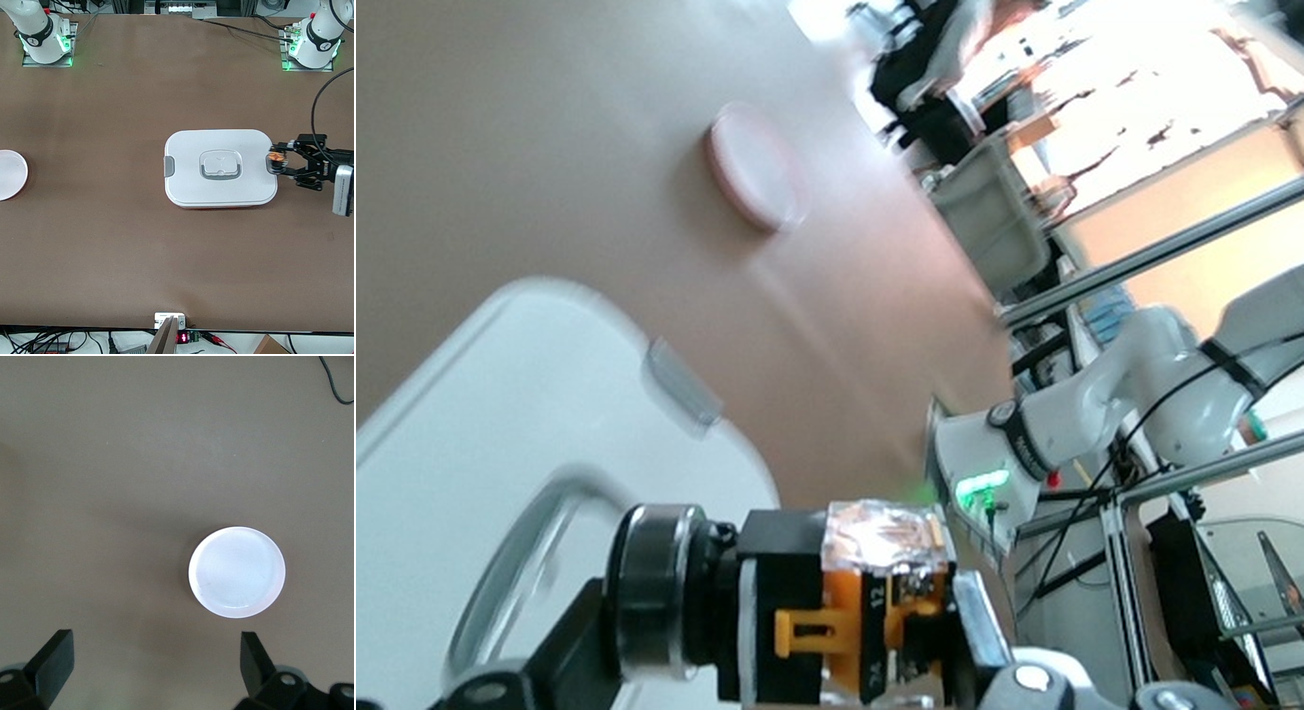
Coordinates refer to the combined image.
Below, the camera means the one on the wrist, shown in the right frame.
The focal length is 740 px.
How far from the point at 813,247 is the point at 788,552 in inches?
37.89

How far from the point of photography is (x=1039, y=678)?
11.2 centimetres

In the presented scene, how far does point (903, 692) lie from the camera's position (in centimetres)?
14.1

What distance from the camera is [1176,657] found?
1.75 metres

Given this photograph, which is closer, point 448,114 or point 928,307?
point 448,114

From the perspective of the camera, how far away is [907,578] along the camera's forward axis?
0.448 ft

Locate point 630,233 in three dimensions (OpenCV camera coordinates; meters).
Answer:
(-0.202, -0.125, 0.743)

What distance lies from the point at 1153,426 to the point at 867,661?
0.96 metres

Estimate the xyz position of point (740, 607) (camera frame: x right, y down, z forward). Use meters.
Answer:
(-0.016, 0.046, 0.136)

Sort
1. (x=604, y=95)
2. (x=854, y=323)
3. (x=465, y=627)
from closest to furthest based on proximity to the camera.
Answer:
(x=465, y=627) → (x=604, y=95) → (x=854, y=323)

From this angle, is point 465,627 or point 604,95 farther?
point 604,95

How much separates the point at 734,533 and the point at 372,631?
209mm

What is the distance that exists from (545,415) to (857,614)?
0.948 feet

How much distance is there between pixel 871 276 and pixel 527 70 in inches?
25.88

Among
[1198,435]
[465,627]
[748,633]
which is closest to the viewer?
[748,633]

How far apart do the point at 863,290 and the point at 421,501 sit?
911mm

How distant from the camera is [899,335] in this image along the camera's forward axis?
4.029 ft

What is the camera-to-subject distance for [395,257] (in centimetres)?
51.0

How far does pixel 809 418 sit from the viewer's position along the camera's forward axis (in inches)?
34.76

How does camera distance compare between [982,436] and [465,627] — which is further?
[982,436]

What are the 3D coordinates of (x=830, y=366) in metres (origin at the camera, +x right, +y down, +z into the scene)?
(0.000, 0.016, 0.976)

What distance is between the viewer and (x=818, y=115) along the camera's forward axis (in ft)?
4.40

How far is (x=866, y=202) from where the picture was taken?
135.1cm
